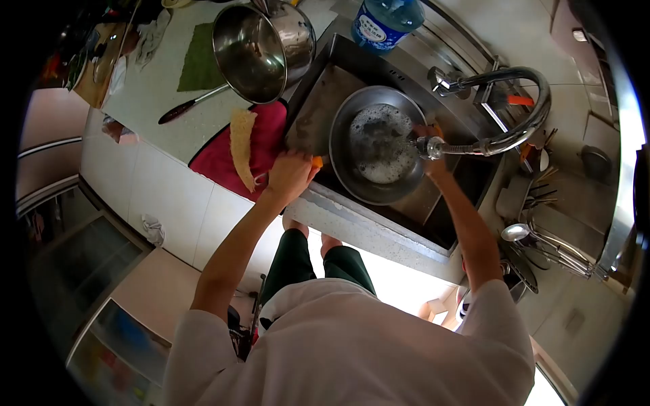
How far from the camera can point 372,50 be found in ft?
1.38

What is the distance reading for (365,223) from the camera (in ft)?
1.75

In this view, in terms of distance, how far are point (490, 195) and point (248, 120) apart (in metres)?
0.76

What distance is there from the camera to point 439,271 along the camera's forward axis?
24.21 inches

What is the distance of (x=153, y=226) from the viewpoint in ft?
3.86

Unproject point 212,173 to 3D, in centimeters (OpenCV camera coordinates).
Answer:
(-28.9, -5.7, 43.5)

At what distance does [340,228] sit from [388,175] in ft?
0.85

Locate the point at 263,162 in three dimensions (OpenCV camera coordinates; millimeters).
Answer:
(-158, -79, 452)

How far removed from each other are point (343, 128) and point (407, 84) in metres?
0.23

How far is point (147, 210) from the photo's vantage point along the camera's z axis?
1132 mm

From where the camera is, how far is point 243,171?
42.2 cm

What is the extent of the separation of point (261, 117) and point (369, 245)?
426mm

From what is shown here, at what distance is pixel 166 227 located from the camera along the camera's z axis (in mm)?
1213

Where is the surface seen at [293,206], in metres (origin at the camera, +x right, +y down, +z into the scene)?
(-0.097, 0.024, 0.500)

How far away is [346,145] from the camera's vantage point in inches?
24.28

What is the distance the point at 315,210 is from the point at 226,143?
0.879 ft

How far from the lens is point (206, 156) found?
42.0 centimetres
